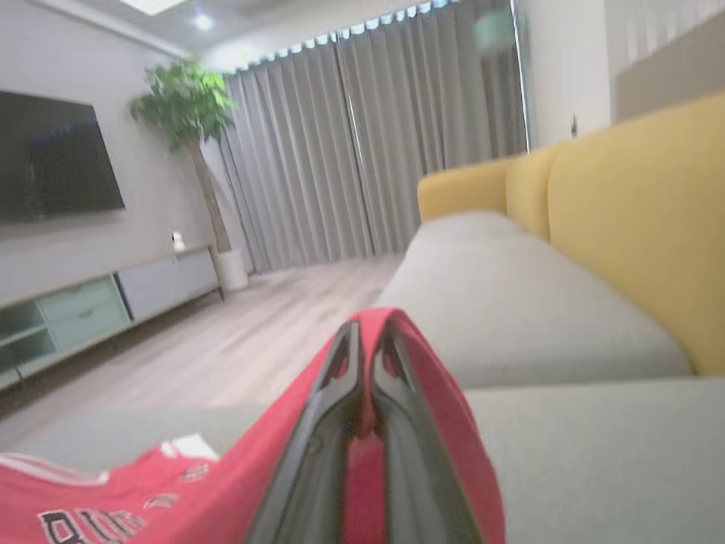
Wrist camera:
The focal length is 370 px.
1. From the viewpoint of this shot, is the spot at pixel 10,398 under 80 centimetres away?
no
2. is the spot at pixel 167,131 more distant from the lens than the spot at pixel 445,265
yes
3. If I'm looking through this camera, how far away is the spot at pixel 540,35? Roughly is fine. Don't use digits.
two hundred fifty-two centimetres
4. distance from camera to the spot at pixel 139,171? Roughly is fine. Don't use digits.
three hundred centimetres
